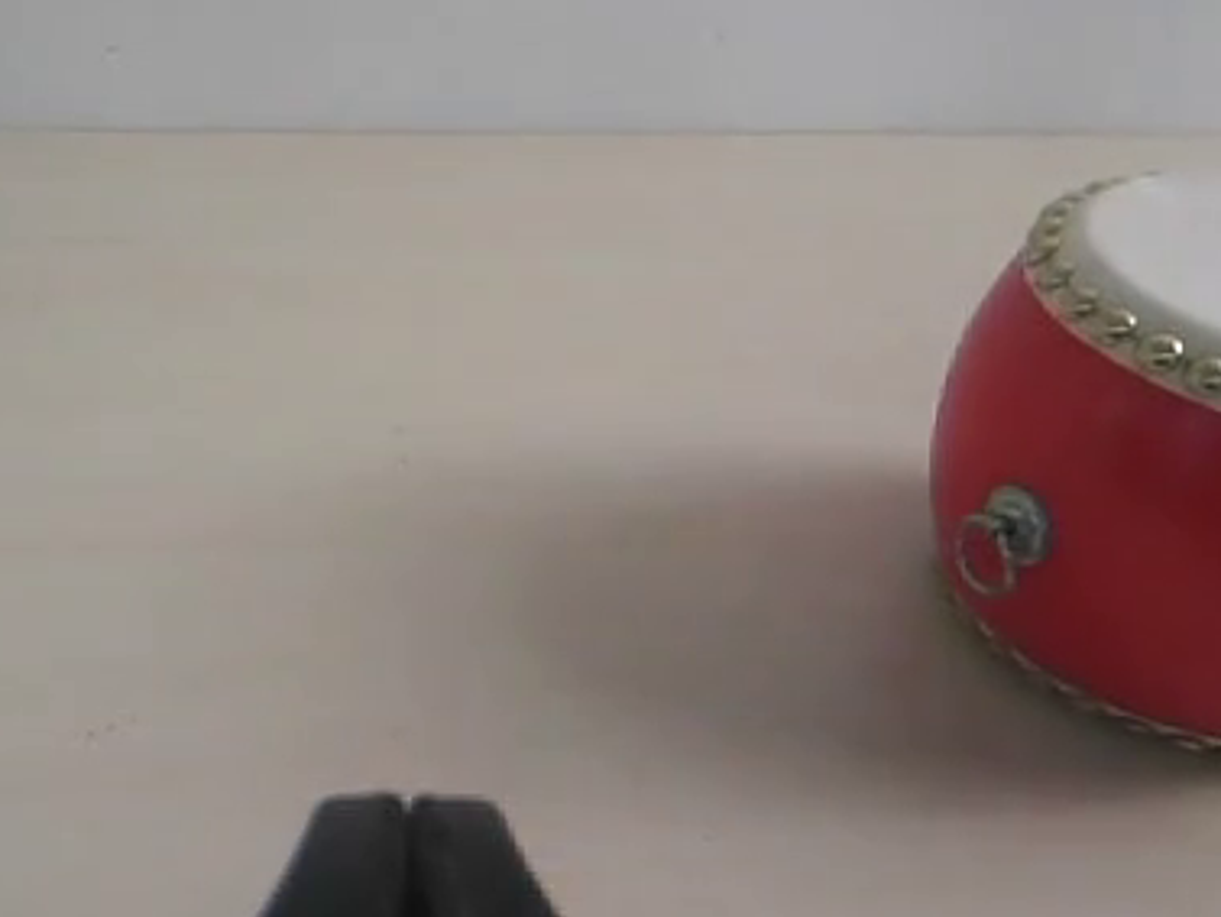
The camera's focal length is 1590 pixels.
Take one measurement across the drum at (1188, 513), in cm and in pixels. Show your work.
Real span ≈ 13.7 cm
Edges: (1188, 176), (1188, 743)
Span in pixels = 743 - 176 = 567 px
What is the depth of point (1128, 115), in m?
0.695
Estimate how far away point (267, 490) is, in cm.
44.5
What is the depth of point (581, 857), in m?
0.339
